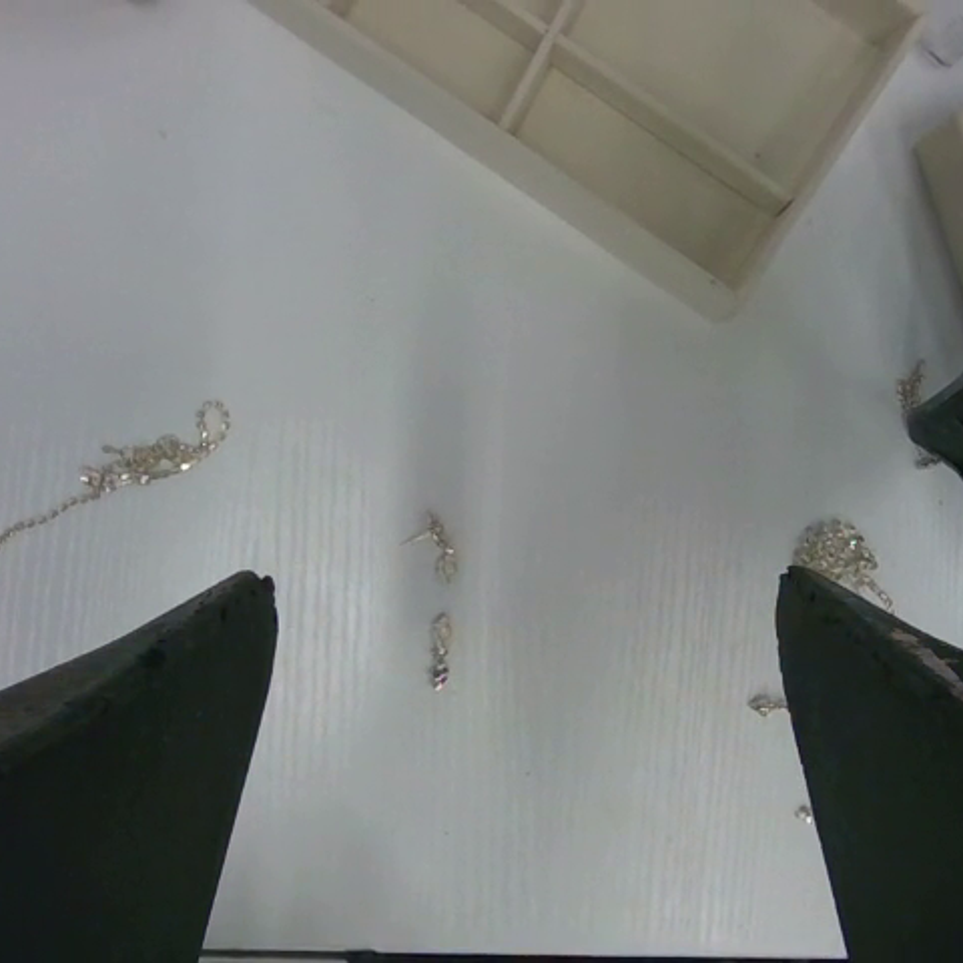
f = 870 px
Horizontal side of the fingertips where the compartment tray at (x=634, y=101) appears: right
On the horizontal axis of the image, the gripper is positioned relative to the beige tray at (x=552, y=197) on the left.
